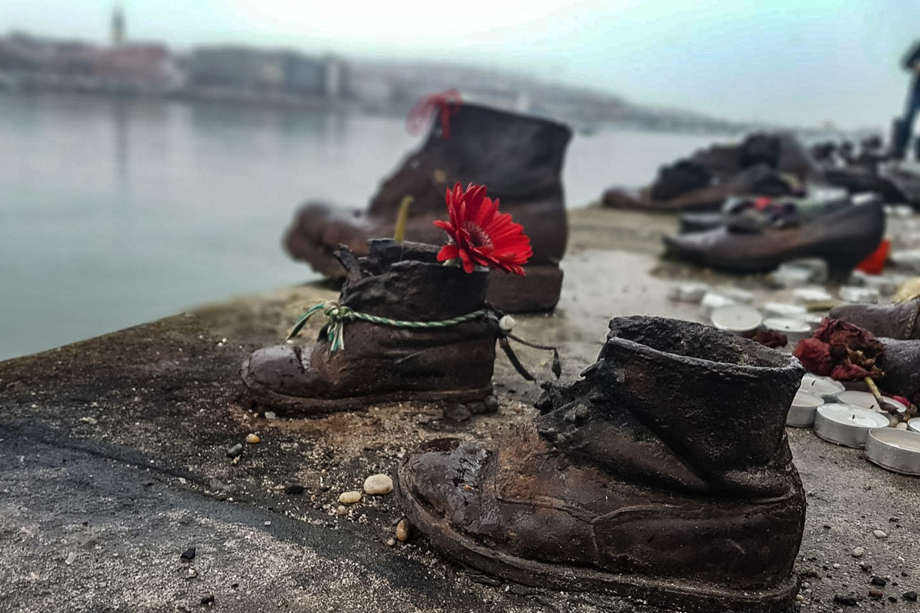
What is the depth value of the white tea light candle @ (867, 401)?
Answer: approximately 63.5 centimeters
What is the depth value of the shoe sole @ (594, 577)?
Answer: approximately 43.6 centimeters
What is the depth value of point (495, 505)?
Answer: approximately 45.1 centimeters
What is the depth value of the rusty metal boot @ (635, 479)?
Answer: approximately 43.7 centimeters
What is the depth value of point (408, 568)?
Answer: approximately 45.4 centimeters
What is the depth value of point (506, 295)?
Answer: approximately 84.5 centimeters
